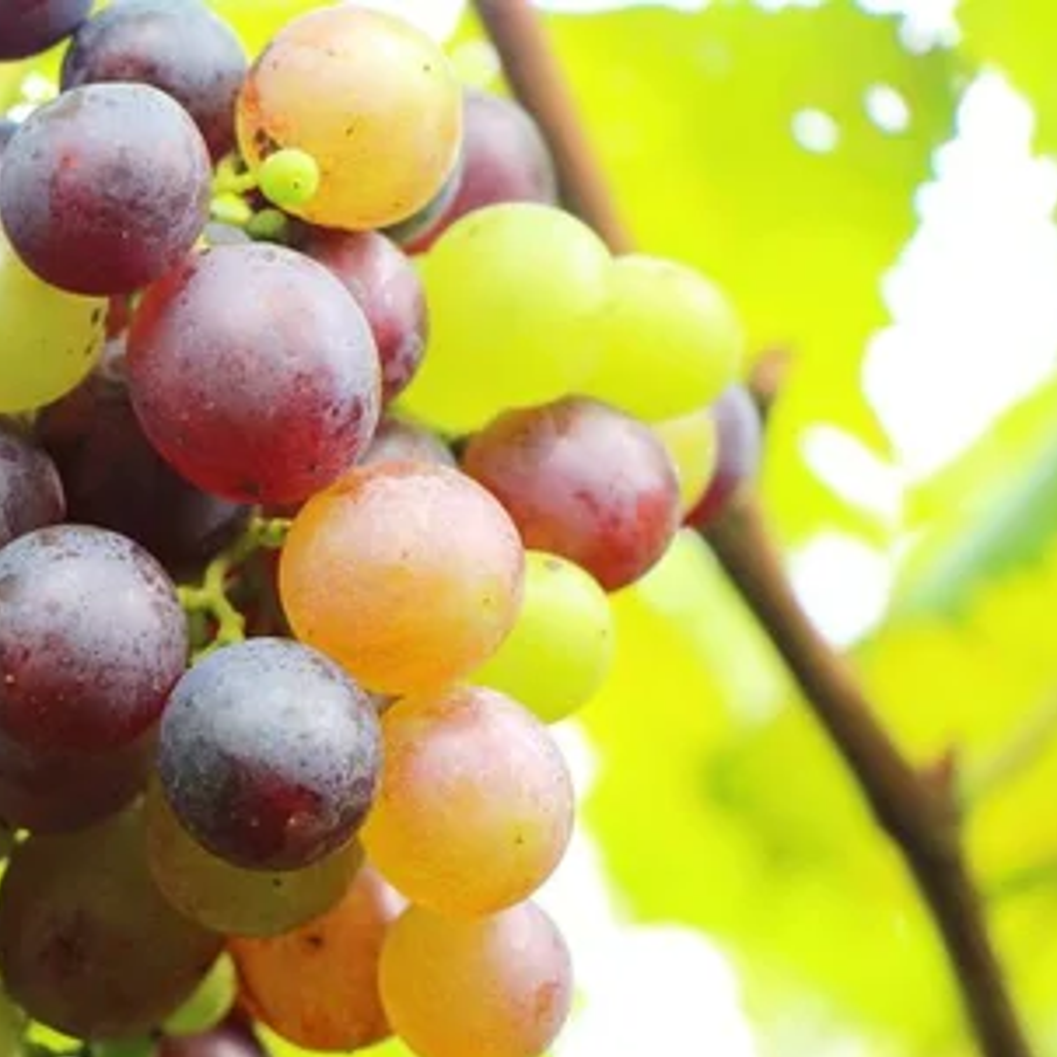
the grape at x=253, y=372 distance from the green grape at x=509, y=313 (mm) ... 37
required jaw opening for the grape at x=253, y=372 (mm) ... 19
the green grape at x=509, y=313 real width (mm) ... 16
